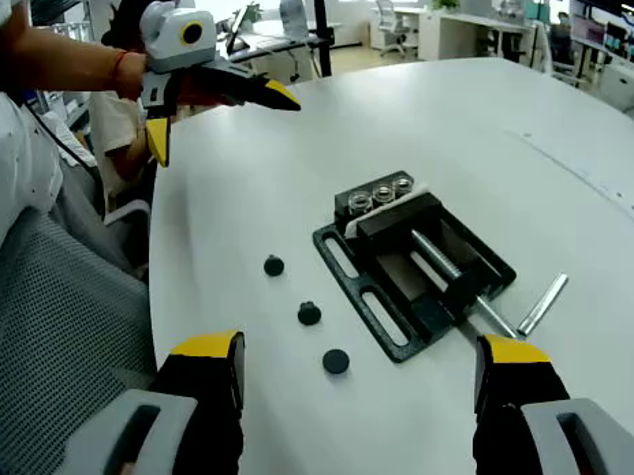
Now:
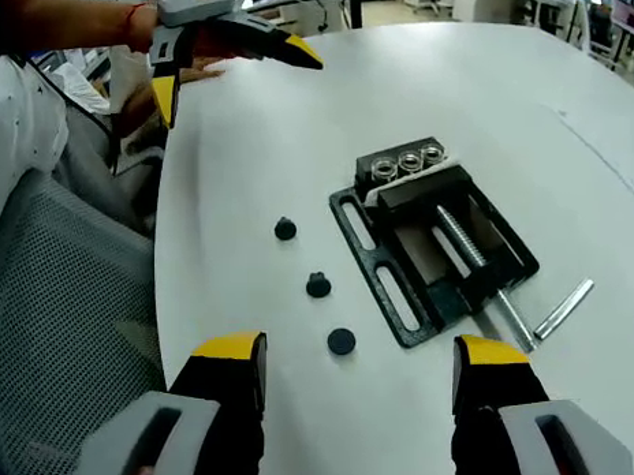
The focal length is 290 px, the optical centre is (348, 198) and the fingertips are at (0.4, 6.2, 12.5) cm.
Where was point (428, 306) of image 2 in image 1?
[414, 321]
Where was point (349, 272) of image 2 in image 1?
[336, 299]
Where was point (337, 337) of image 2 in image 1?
[331, 358]
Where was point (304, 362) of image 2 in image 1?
[302, 384]
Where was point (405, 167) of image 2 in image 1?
[379, 198]
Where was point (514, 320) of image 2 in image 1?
[496, 321]
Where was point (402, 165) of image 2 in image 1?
[376, 197]
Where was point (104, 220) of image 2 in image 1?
[100, 262]
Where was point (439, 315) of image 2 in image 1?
[425, 328]
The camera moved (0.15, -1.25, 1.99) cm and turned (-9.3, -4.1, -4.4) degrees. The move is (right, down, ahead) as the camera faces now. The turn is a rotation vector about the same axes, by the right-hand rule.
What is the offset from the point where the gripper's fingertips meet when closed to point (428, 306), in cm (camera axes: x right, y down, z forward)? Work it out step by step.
In image 1: (414, 321)
Lens distortion: too large to triangulate
Depth by eye ≈ 18.8 cm
Right of the camera ≈ 5.6 cm
Down from the camera ≈ 7.6 cm
From the fingertips = (right, down, depth) − fingertips = (5.6, 7.6, 18.8) − (0.4, 6.2, 12.5) = (5.2, 1.4, 6.3) cm
Would the fingertips close on that exact spot? no
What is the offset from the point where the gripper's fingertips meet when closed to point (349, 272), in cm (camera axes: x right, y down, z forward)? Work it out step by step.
In image 1: (336, 299)
Lens distortion: too large to triangulate
Depth by eye ≈ 22.0 cm
Right of the camera ≈ 0.0 cm
Down from the camera ≈ 5.8 cm
From the fingertips = (right, down, depth) − fingertips = (0.0, 5.8, 22.0) − (0.4, 6.2, 12.5) = (-0.4, -0.4, 9.5) cm
Would the fingertips close on that exact spot? no
